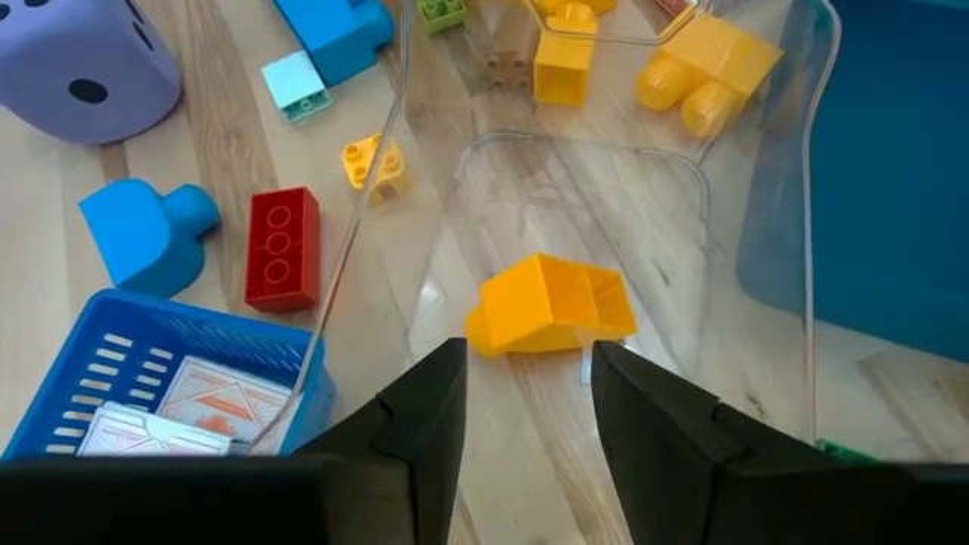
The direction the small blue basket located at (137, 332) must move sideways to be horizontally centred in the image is right.
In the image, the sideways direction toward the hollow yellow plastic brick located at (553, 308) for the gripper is right.
